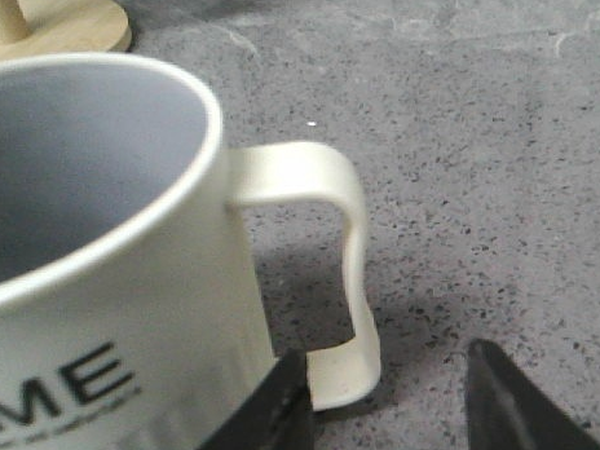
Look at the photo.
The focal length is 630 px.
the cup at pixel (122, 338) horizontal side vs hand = left
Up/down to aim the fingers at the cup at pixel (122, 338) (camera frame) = up
